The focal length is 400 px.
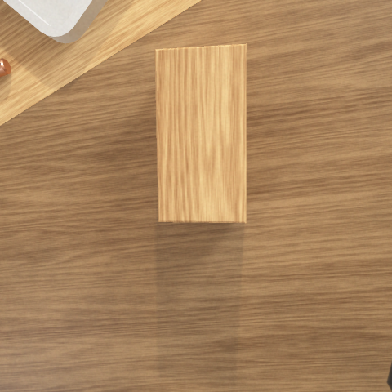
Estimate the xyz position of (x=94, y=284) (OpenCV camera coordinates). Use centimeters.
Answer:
(-8.6, 7.5, 33.7)

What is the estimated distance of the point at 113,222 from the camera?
32.9cm

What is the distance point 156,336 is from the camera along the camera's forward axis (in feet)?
1.101

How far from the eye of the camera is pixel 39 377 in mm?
352

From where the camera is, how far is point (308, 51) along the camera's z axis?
298 mm

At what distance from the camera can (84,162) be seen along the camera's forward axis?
0.326m

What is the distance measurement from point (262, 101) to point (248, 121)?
1.8cm

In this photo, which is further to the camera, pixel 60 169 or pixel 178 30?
pixel 60 169

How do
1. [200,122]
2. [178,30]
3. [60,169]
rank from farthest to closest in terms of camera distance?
[60,169] > [178,30] > [200,122]

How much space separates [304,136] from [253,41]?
0.264 feet

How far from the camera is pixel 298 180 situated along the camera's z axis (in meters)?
0.309

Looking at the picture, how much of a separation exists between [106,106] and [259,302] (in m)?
0.199

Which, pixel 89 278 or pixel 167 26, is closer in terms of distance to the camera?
pixel 167 26

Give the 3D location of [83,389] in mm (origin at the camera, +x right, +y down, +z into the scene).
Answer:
(-99, 170, 349)

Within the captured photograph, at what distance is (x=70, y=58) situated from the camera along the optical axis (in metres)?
0.318

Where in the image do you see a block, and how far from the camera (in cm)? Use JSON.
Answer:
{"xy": [201, 133], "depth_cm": 25.2}

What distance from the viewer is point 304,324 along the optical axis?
0.320 meters

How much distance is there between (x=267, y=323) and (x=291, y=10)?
0.239 metres
